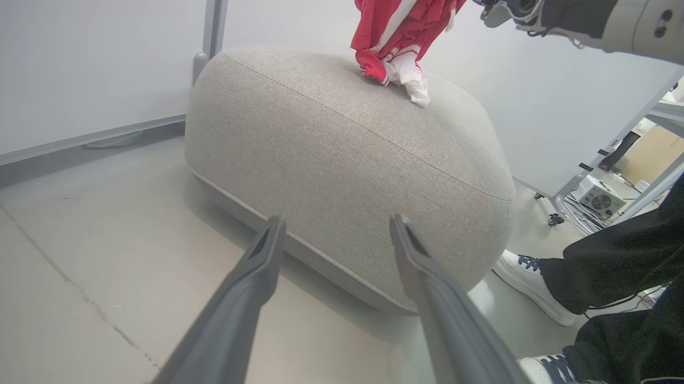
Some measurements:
distance from the point at x=325, y=306 to the grey seat located at x=347, y=149 is roughly 298 millimetres
distance from the point at x=139, y=83 to the point at x=189, y=271 is roughly 413 millimetres
distance from the point at x=172, y=73 to the point at x=121, y=324 is roughly 521 millimetres
